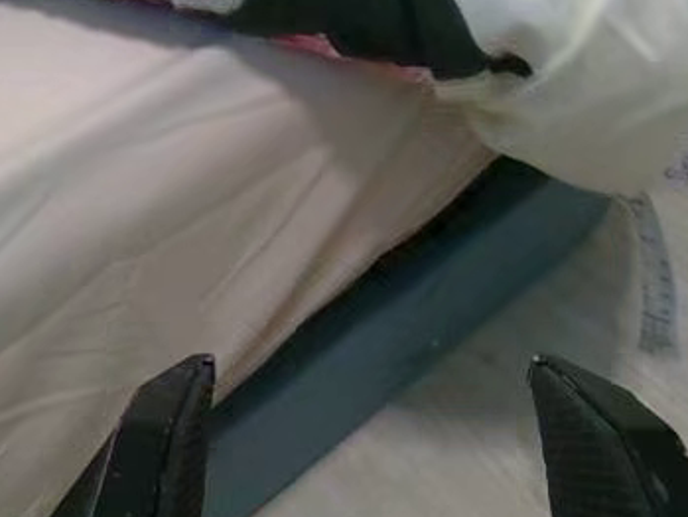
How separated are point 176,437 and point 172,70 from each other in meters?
0.24

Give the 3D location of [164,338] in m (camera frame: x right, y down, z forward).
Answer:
(-0.081, 0.036, 0.357)

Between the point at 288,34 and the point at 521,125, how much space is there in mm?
96

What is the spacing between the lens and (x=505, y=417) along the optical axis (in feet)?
2.28

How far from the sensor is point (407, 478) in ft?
2.16

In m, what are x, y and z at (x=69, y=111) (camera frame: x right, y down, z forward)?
(-0.101, -0.054, 0.291)

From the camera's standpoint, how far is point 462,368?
731 mm

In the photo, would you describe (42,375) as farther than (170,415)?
Yes

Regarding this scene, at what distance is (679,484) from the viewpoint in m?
0.08

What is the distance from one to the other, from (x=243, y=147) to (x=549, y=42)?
0.12 m

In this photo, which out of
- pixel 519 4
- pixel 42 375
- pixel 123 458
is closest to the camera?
pixel 123 458

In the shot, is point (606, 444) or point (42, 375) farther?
point (42, 375)

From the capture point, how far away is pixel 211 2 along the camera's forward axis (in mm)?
297

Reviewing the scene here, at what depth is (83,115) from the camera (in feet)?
0.96

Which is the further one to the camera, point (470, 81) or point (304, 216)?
point (304, 216)

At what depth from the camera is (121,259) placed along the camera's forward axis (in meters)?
0.32

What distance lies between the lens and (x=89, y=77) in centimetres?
29.8

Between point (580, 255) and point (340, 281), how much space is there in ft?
1.45

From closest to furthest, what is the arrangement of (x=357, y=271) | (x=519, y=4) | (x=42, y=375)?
(x=519, y=4) < (x=42, y=375) < (x=357, y=271)

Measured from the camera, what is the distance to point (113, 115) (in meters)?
0.30

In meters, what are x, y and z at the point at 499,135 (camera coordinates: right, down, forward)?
(0.062, -0.050, 0.331)

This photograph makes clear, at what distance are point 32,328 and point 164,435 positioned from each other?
0.793ft

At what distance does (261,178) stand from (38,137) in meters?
0.10
